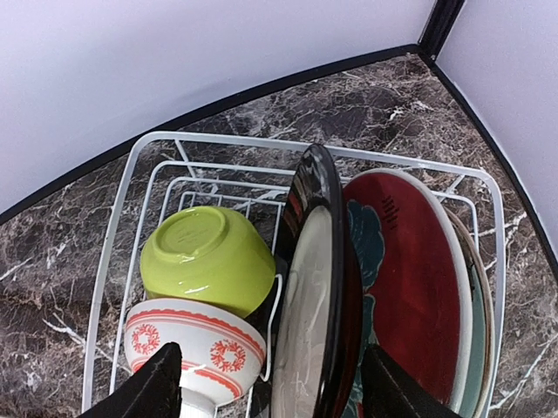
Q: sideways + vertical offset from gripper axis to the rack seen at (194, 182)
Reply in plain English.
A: Move 0.089 metres to the left and 0.030 metres down.
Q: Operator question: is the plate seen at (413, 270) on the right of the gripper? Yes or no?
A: Yes
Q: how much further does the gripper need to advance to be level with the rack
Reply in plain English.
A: I'd say 0.256 metres.
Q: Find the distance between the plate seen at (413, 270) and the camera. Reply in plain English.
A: Around 0.129 metres.
